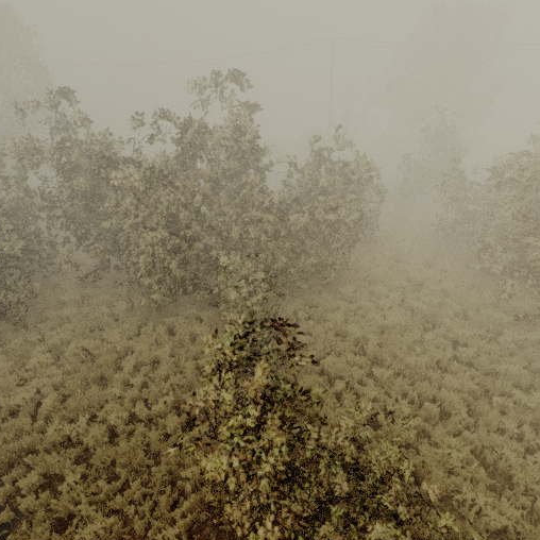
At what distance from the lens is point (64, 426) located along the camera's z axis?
867cm

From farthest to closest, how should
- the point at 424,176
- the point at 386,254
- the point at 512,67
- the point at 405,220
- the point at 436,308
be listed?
1. the point at 512,67
2. the point at 424,176
3. the point at 405,220
4. the point at 386,254
5. the point at 436,308

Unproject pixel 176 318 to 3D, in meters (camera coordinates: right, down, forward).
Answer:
(-3.29, 1.78, 12.44)

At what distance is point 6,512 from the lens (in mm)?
6851

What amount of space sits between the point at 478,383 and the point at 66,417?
11.0m

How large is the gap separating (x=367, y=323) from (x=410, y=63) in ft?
110

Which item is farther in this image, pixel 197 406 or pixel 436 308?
pixel 436 308

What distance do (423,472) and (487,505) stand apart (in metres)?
1.18

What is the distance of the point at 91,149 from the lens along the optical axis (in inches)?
475

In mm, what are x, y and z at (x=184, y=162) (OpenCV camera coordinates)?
(-2766, -3521, 11691)

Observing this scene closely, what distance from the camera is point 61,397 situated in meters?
9.55

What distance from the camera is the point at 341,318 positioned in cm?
1135

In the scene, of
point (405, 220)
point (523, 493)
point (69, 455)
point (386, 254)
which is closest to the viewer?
point (523, 493)

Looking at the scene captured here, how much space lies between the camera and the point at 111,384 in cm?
982

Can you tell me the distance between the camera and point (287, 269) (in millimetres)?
12807

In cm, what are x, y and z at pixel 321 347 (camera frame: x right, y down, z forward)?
(160, 236, 1012)

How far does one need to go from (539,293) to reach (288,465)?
9.50 m

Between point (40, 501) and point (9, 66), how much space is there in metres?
33.7

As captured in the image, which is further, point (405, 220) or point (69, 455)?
point (405, 220)

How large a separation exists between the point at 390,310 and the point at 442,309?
1.74 meters

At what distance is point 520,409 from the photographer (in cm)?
780

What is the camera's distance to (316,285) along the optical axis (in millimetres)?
14233

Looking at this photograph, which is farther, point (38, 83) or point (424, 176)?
point (38, 83)
